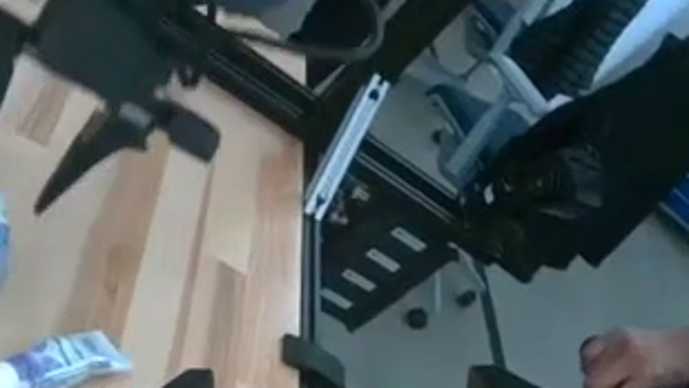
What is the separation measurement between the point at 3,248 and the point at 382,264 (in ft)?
1.720

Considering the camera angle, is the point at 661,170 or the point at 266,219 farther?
the point at 661,170

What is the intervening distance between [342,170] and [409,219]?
6.02 inches

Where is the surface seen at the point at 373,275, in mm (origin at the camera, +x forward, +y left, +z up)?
(871, -33, -99)

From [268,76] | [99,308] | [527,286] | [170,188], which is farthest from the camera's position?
[527,286]

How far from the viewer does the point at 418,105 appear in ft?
10.276

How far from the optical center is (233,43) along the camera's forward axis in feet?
2.516

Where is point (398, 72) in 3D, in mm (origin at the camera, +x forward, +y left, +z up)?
(716, -50, 115)

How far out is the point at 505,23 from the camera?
3.328m

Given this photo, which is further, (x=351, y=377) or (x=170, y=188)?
(x=351, y=377)

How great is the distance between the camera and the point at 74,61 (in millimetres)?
341

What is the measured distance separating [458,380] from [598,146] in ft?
2.885

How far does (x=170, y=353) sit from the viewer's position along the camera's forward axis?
0.459 meters

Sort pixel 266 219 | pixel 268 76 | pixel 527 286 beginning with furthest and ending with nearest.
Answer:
pixel 527 286 → pixel 268 76 → pixel 266 219

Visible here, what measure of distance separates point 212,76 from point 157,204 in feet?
0.695

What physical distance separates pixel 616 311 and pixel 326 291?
311.4 cm

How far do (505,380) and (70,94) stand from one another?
1.728ft

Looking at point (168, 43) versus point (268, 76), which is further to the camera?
point (268, 76)

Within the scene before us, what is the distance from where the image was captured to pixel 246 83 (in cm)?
73.5

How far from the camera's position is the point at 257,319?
54.0cm

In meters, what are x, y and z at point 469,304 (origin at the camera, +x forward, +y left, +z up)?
(2.680, -0.454, -0.410)

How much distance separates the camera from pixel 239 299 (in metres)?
0.541

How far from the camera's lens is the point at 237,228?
0.595m
